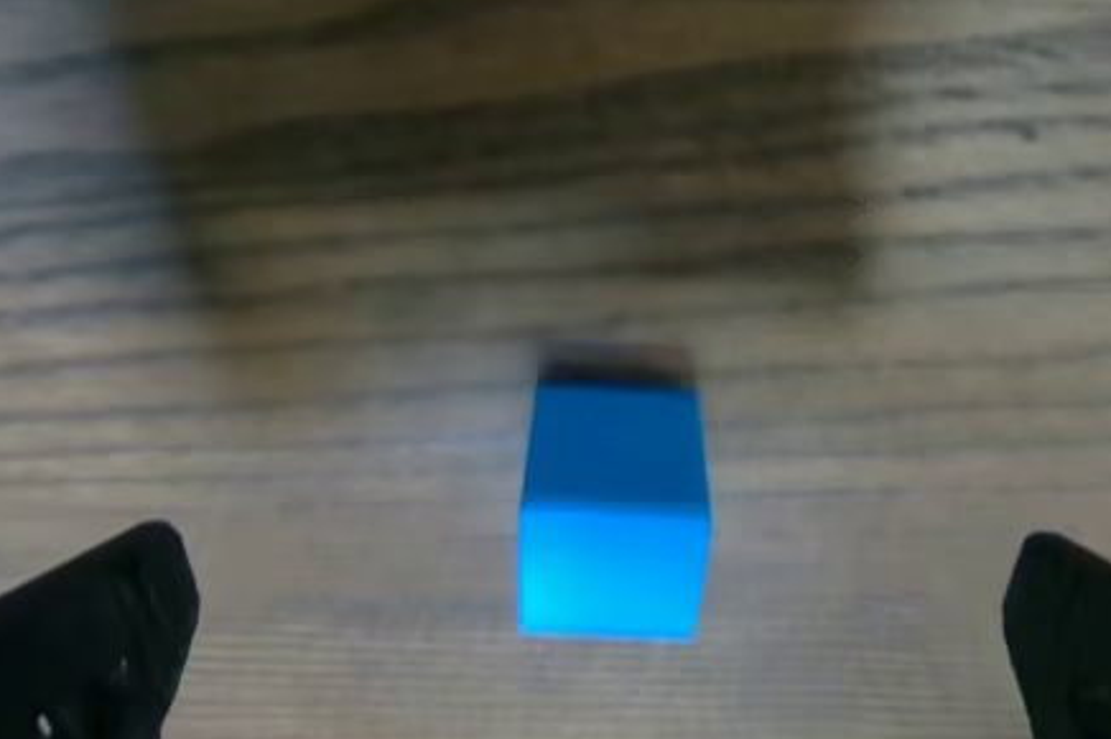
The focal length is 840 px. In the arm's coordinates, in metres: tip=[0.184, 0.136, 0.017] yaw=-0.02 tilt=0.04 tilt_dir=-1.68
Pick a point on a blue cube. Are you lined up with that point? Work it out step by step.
Blue cube: at (617, 505)
Spot straight below the gripper: (599, 490)
Gap right in the image ≈ 0.003 m
Gap up in the image ≈ -0.001 m
Image right, in the arm's axes = (cos(yaw), sin(yaw)) = (cos(-0.02), sin(-0.02)) = (1.000, -0.020)
Image up, in the arm's axes = (-sin(yaw), cos(yaw)) = (0.020, 1.000)
Move = gap right × image right + gap up × image up = 0.003 × (1.000, -0.020) + (-0.001) × (0.020, 1.000) = (0.003, -0.001) m
New position = tip + move = (0.184, 0.136) + (0.003, -0.001) = (0.187, 0.135) m
Distance to move = √(0.003² + (-0.001)²) = 0.003 m
Lined up (within 0.02 m)? 0.003 < 0.02, so yes
